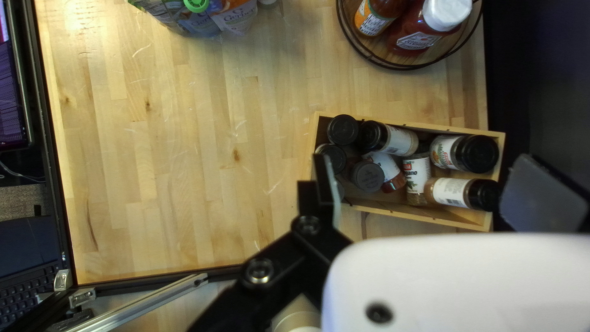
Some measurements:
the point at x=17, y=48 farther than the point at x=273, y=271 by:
0.43 m
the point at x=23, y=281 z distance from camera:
0.75 m
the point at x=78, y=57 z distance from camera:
0.55 m
